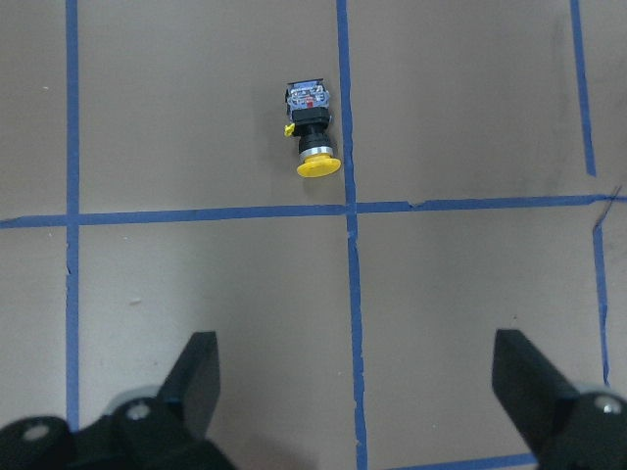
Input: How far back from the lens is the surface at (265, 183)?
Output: approx. 407 millimetres
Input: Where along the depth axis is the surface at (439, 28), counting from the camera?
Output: approx. 439 millimetres
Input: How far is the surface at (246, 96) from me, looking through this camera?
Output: approx. 411 millimetres
